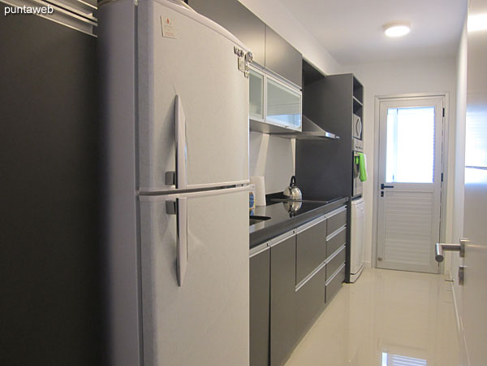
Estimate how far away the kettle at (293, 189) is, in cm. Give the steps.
Edge pixels: (293, 175), (293, 200)
True span ≈ 24.5 cm
Apparent span = 200 - 175 = 25 px
Focal length ≈ 370 px
Distance from the camera = focal length * true span / apparent span = 370 * 24.5 / 25 = 362.6 cm
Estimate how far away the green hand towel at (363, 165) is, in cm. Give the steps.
Edge pixels: (361, 152), (363, 182)
True span ≈ 34.9 cm
Apparent span = sqrt((363 - 361)^2 + (182 - 152)^2) = 30 px
Distance from the camera = focal length * true span / apparent span = 370 * 34.9 / 30 = 430.4 cm
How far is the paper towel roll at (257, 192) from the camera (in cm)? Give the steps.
Edge pixels: (257, 176), (259, 206)
True span ≈ 24.3 cm
Apparent span = sqrt((259 - 257)^2 + (206 - 176)^2) = 30 px
Distance from the camera = focal length * true span / apparent span = 370 * 24.3 / 30 = 299.7 cm
